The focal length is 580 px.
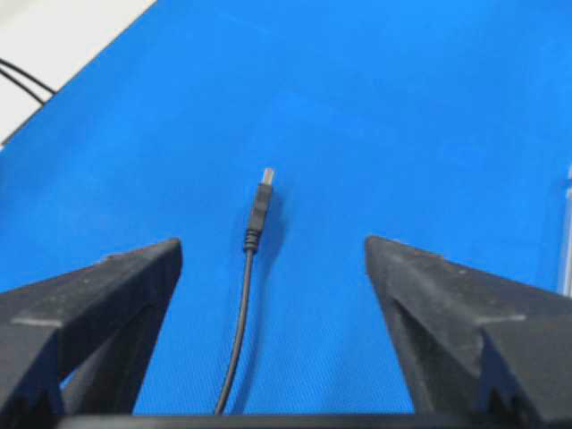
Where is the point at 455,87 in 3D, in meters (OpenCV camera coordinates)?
(0.108, -0.085, 0.363)

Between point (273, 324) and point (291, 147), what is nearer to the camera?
point (273, 324)

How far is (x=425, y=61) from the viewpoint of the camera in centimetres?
38.0

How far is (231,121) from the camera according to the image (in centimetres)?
33.2

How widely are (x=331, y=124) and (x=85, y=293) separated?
0.253 metres

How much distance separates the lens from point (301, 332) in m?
0.252

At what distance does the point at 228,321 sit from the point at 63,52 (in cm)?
23.0

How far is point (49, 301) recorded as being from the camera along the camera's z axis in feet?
0.309

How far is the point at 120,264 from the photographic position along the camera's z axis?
0.387ft

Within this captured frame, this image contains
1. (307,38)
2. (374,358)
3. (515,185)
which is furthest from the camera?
(307,38)

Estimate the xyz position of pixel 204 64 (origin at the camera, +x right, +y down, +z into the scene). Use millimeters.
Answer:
(-48, -98, 360)

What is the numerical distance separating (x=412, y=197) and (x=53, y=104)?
0.206 meters

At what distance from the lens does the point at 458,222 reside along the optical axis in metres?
0.288

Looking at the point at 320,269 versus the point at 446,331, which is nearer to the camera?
the point at 446,331

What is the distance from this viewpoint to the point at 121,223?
0.284m

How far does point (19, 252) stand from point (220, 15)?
0.212 metres

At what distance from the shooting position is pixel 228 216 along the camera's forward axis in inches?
11.42

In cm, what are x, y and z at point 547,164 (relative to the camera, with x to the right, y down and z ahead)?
(14.6, -3.2, 32.0)

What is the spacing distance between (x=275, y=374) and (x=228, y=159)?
124 mm

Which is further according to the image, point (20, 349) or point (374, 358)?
point (374, 358)

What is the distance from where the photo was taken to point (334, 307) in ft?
0.851

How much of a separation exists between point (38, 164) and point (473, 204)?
0.739ft

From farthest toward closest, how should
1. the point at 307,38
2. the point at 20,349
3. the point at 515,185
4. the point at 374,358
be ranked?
the point at 307,38
the point at 515,185
the point at 374,358
the point at 20,349
